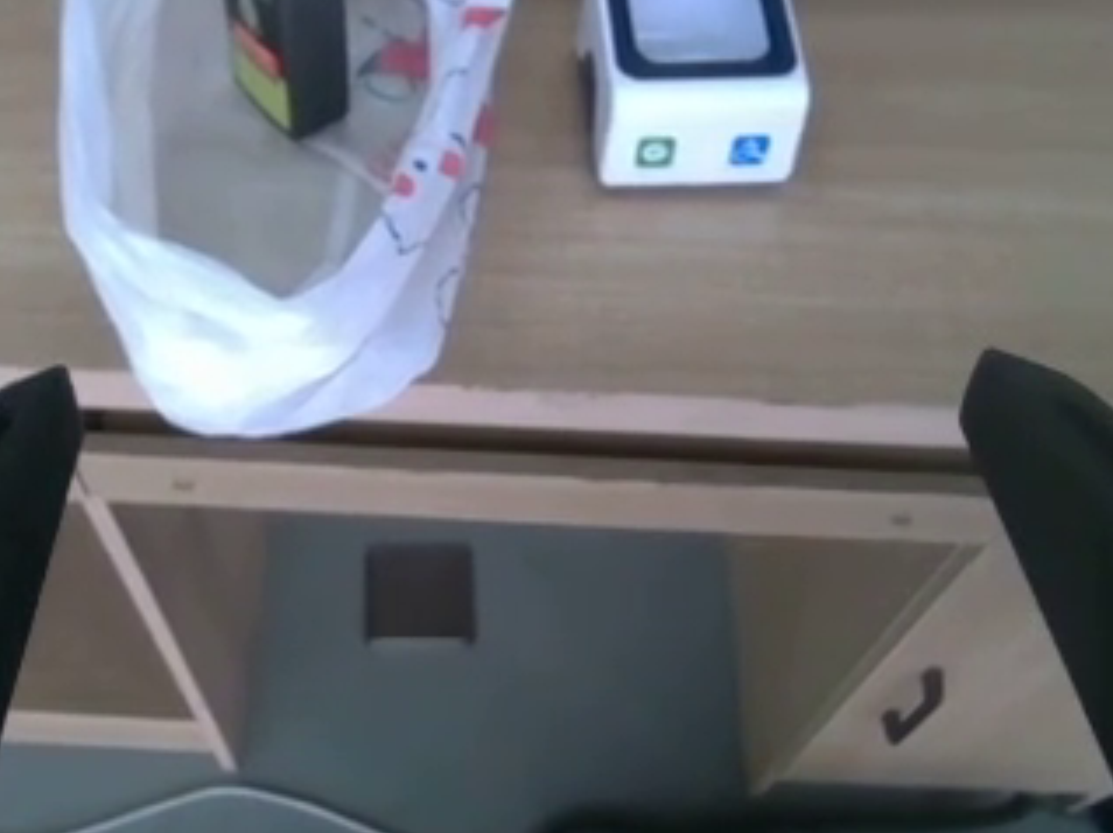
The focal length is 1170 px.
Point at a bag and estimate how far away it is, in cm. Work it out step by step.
Pixel: (274, 250)
Edges: (61, 117), (488, 117)
Apparent size = 488 − 61 = 427 px
True size ≈ 17.6 cm
Depth = focal length × true size ÷ apparent size = 1170 × 17.6 ÷ 427 = 48.2 cm
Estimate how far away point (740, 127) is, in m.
0.529
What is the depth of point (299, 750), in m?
1.130
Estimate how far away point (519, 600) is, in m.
1.220
